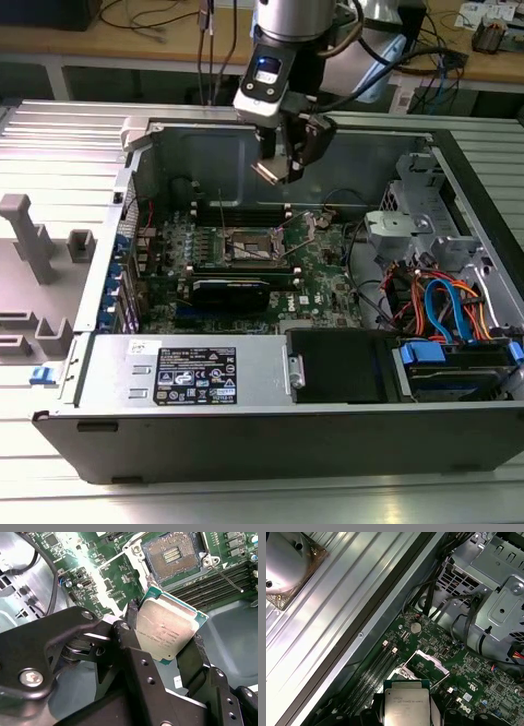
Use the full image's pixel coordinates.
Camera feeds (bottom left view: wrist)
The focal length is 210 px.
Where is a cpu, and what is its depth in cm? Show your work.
Position in the image: (167, 628)
Edge pixels: (137, 612), (188, 641)
Span in the image = √((188 - 137)² + (641 - 612)²) = 59 px
Actual span ≈ 4.2 cm
Depth = focal length × actual span / span in the image = 210 × 4.2 / 59 = 14.9 cm
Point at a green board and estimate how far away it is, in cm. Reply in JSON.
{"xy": [111, 573], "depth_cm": 26.2}
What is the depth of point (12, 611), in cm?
20.1
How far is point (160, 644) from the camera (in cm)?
15.5
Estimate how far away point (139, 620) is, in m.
0.144
